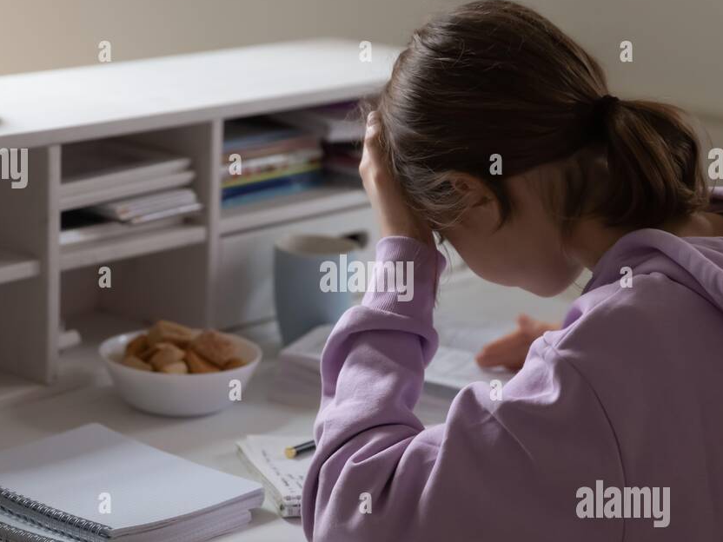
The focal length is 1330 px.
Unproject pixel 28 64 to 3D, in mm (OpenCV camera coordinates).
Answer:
(-733, -453, 2955)

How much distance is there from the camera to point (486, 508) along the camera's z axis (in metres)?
1.01

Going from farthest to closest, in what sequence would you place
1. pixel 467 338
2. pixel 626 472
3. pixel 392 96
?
pixel 467 338
pixel 392 96
pixel 626 472

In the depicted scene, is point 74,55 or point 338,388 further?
point 74,55

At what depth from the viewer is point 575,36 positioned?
9.29 feet

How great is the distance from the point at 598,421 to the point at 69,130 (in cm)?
76

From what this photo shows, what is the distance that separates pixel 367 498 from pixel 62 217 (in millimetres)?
770

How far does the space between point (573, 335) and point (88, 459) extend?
0.55m

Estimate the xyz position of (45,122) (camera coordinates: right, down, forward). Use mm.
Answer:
(-355, -167, 1509)

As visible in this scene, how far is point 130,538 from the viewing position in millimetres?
1140

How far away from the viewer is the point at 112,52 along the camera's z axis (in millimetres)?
2939

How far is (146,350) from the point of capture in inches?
60.3

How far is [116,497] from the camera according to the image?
3.98 feet

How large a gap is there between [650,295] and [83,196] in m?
0.79

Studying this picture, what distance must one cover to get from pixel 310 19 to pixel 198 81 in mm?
1126

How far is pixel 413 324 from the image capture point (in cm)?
119

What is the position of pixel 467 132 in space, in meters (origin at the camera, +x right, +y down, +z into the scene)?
(0.09, -0.11, 1.10)

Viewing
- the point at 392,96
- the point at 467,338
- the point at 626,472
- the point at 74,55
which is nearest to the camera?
the point at 626,472

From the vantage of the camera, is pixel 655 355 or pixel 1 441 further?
pixel 1 441

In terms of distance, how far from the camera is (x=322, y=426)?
115cm

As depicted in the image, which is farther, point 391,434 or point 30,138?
point 30,138

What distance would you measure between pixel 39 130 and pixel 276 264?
39 cm

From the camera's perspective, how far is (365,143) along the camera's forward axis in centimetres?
131
